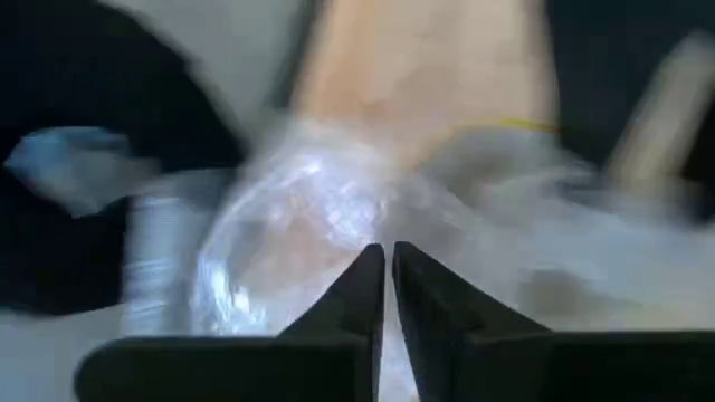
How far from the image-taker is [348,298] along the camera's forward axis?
7.0cm

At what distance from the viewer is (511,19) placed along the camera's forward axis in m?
0.221

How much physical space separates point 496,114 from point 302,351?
204mm

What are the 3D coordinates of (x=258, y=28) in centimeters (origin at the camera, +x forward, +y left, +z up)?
(24.8, 6.9, 12.0)

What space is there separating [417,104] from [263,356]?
0.201m

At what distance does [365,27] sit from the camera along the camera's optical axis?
9.19 inches

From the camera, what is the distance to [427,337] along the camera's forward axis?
0.073 metres

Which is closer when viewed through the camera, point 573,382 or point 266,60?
point 573,382

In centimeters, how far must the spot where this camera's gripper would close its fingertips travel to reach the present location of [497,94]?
14.9

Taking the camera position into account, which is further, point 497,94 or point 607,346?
point 497,94

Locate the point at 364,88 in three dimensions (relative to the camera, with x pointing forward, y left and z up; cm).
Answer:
(22.3, -0.4, 7.0)

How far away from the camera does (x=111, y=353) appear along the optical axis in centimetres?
3.3

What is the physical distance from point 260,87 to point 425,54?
109mm

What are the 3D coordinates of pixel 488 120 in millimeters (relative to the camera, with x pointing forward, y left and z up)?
(206, -74, 47)

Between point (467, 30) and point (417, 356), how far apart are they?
20.9 cm

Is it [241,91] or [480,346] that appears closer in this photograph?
[480,346]

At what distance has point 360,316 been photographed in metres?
0.063

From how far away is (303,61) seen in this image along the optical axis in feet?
0.772

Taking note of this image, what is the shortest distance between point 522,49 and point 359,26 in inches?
4.02

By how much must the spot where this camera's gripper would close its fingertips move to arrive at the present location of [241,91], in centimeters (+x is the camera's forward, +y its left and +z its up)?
(13.3, 8.9, 9.3)

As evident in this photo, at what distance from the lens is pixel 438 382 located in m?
0.067

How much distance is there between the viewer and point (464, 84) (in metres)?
0.217

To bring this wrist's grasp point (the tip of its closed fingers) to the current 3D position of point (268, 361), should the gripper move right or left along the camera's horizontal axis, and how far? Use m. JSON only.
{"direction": "left", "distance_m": 0.019}

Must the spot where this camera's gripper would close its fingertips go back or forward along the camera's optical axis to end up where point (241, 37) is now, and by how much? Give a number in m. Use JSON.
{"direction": "forward", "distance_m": 0.140}

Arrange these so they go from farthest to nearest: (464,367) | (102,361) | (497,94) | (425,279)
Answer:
(497,94) → (425,279) → (464,367) → (102,361)

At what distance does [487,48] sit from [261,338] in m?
0.231

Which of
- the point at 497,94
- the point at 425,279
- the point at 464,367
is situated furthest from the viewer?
the point at 497,94
